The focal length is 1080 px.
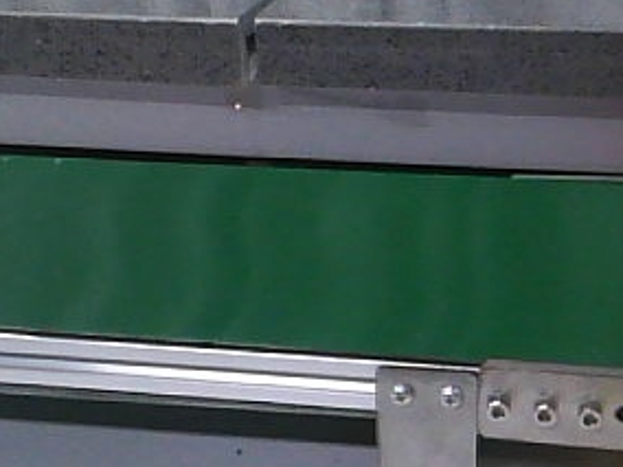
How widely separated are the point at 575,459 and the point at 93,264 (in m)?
0.195

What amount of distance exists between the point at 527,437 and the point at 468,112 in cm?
32.1

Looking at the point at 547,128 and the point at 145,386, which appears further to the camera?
the point at 547,128

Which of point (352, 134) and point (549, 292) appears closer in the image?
point (549, 292)

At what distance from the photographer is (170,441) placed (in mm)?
425

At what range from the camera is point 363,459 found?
0.406m

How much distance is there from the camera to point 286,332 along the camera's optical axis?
14.07 inches

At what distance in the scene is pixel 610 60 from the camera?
579 mm

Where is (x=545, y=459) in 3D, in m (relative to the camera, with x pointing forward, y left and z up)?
(0.397, -0.087, -0.085)

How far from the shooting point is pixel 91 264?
16.12 inches

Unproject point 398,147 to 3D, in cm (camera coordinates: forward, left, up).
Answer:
(65.2, -5.2, 5.1)

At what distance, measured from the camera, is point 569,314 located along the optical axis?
35.8 cm

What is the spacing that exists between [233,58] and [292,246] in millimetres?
245

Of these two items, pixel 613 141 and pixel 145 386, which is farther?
pixel 613 141

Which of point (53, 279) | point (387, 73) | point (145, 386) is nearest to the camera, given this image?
point (145, 386)

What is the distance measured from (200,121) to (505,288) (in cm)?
33.5

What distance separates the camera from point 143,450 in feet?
1.384

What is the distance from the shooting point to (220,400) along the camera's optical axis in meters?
0.363

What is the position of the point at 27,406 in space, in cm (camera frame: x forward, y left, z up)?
(45.3, 11.7, -7.2)

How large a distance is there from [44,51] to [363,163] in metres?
0.200

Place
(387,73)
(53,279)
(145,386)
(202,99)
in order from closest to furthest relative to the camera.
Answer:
1. (145,386)
2. (53,279)
3. (387,73)
4. (202,99)

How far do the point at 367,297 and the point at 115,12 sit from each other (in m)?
0.340

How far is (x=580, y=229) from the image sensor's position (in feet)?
1.367
